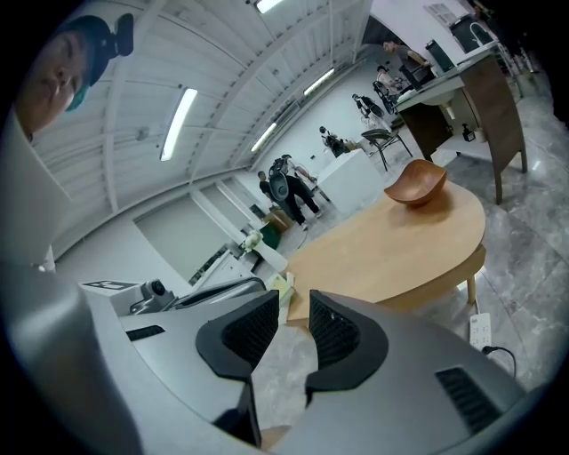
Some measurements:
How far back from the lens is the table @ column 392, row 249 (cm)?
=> 35.0 cm
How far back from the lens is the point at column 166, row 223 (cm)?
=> 214.3 cm
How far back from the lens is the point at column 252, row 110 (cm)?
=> 264.9 cm
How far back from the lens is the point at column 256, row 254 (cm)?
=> 321.7 cm
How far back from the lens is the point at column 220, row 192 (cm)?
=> 372.7 cm
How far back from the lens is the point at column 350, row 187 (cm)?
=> 160.4 cm
